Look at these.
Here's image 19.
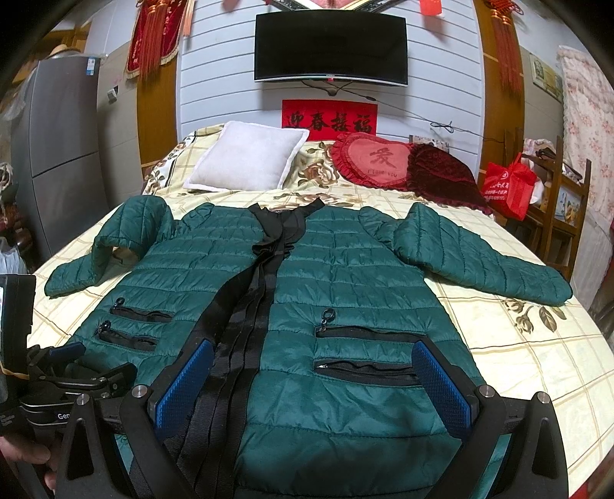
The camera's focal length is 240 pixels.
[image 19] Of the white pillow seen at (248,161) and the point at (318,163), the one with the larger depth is the point at (318,163).
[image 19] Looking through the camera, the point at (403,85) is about 78.0 centimetres away.
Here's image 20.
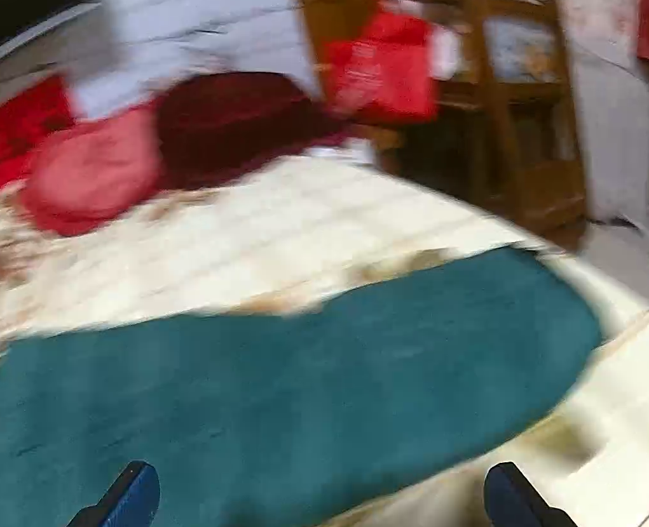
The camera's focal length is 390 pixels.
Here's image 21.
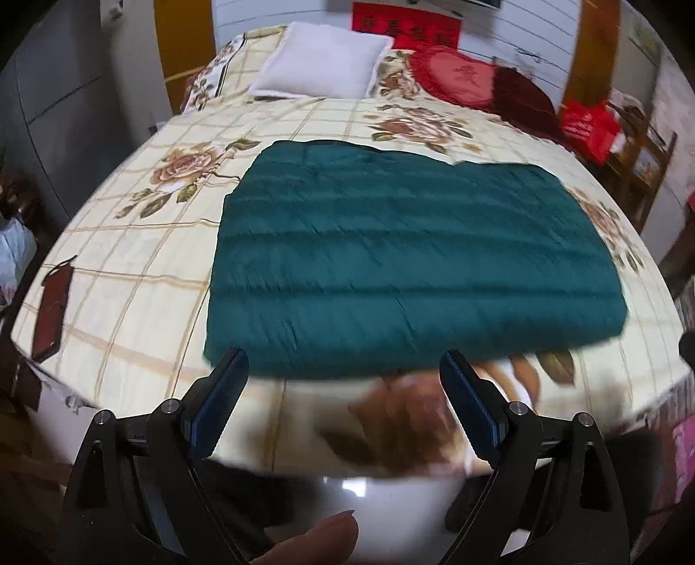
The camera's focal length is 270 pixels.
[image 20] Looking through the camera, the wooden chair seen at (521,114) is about 90.0 centimetres away.
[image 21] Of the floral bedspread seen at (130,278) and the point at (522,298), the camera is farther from the floral bedspread seen at (130,278).
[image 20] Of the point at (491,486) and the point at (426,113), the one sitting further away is the point at (426,113).
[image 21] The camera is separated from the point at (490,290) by 16.5 centimetres.
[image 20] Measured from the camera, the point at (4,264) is 68.7 centimetres away.
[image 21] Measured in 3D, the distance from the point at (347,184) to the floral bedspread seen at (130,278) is 28.8 centimetres.
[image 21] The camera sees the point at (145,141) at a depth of 116.0 centimetres.
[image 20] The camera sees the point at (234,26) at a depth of 94.2 centimetres.
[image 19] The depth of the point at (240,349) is 19.0 centimetres.
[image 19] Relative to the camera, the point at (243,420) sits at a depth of 13.1 centimetres.
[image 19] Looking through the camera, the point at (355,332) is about 21.5 centimetres away.
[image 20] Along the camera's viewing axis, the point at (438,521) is 13.7 centimetres out.
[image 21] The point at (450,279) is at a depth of 16.8 centimetres.
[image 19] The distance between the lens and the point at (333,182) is 102.1 centimetres.
